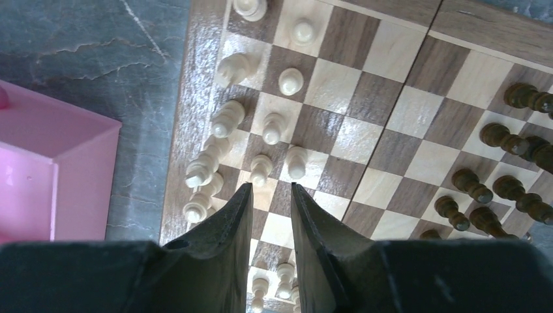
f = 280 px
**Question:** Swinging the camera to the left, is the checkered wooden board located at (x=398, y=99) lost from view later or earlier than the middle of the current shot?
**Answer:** earlier

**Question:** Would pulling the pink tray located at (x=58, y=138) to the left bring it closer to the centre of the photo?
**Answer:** no

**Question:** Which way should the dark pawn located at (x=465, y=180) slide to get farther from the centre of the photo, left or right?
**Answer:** right

